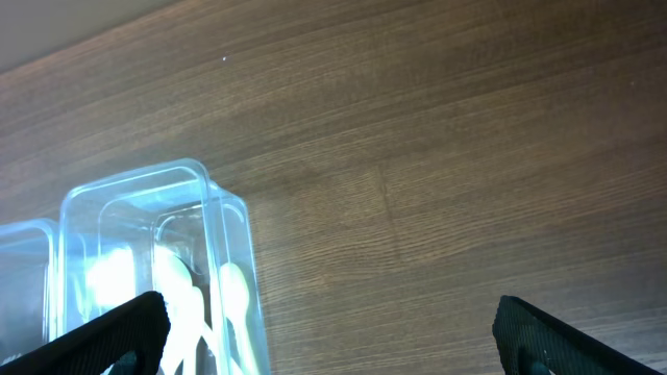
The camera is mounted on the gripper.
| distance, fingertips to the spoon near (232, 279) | 26.6 cm |
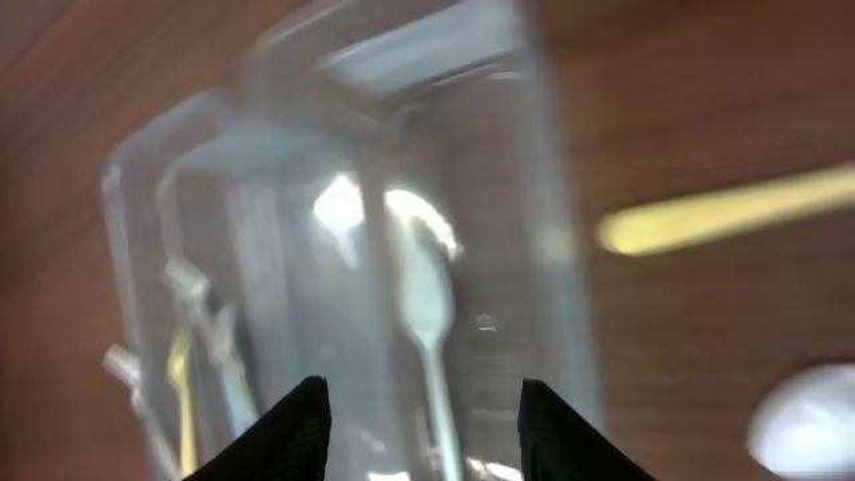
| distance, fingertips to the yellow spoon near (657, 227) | 17.4 cm |
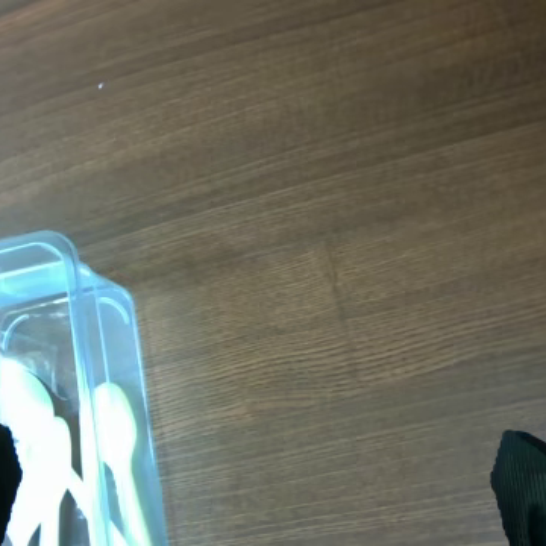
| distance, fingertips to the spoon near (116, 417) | 26.3 cm |
